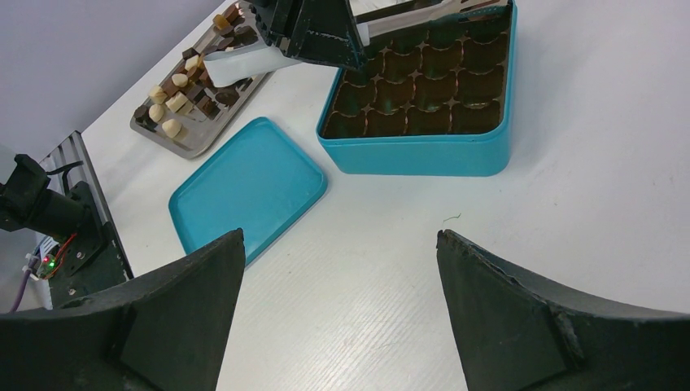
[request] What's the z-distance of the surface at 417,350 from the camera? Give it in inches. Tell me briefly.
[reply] 11.0 inches.
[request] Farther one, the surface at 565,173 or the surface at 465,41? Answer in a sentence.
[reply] The more distant is the surface at 465,41.
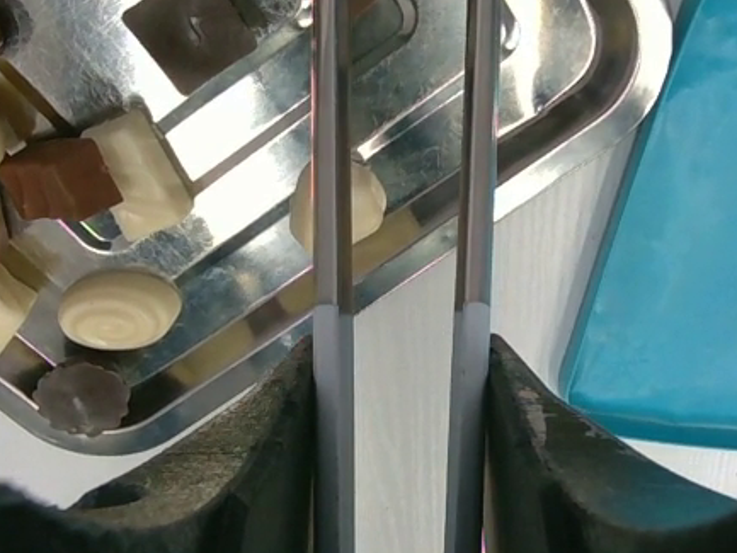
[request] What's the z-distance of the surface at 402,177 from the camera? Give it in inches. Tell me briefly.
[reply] 9.6 inches.
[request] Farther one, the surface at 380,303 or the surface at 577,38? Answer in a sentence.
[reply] The more distant is the surface at 380,303.
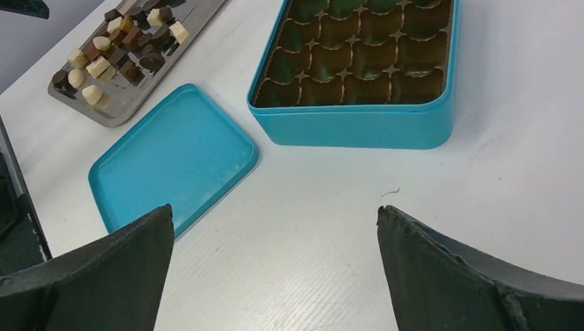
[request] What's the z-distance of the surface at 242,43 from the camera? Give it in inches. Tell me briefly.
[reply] 20.1 inches.
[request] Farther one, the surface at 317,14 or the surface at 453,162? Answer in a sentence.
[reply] The more distant is the surface at 317,14.
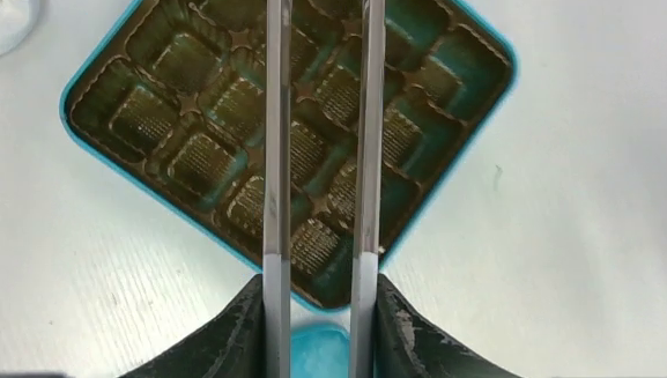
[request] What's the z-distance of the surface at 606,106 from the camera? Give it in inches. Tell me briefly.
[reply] 14.0 inches.
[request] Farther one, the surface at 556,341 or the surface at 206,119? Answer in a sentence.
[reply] The more distant is the surface at 556,341.
